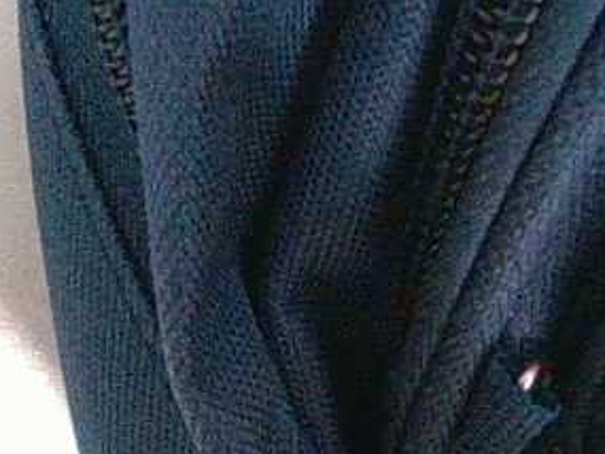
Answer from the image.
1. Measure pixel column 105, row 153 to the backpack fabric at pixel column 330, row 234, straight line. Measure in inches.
Around 1.0 inches
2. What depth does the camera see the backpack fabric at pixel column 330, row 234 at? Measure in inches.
Around 3.4 inches
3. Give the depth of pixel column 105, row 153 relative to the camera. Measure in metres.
Around 0.094 metres
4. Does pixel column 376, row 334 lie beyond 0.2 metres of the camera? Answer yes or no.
No
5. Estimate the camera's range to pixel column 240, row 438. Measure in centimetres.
Around 7.9 centimetres
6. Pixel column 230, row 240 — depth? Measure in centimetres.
Around 8.3 centimetres
